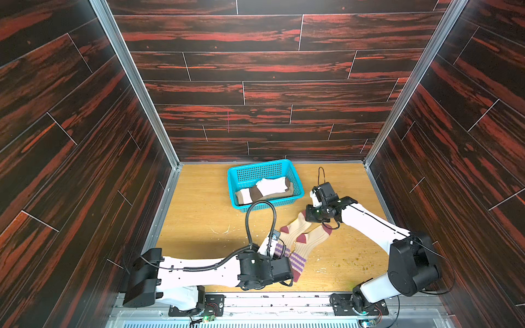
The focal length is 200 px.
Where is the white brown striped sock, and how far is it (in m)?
(268, 186), 1.051 m
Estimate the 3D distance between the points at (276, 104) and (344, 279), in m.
0.820
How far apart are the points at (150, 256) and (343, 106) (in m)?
0.975
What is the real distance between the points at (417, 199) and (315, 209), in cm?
46.0
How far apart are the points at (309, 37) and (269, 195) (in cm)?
68.6
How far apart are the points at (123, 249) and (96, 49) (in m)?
0.735
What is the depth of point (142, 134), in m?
0.930
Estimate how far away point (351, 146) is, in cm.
117.0
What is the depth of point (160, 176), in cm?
111.1
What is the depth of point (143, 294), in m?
0.387
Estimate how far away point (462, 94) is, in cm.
66.0
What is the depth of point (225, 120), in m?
1.010
